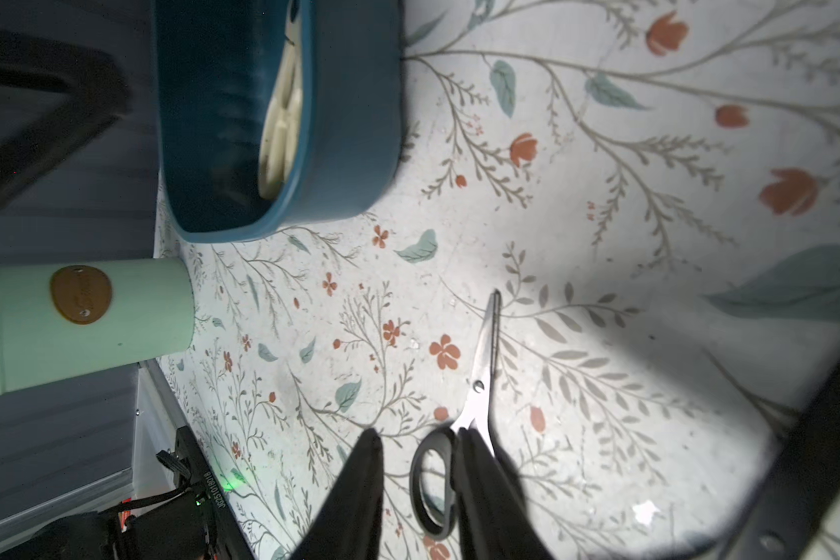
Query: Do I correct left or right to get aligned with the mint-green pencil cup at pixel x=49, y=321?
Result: left
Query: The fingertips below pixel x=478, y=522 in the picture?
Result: no
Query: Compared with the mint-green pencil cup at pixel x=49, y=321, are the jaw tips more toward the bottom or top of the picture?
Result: bottom
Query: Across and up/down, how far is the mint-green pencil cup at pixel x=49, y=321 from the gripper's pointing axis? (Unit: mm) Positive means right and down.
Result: [-317, 86]
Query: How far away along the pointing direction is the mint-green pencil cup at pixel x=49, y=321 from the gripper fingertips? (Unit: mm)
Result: 164
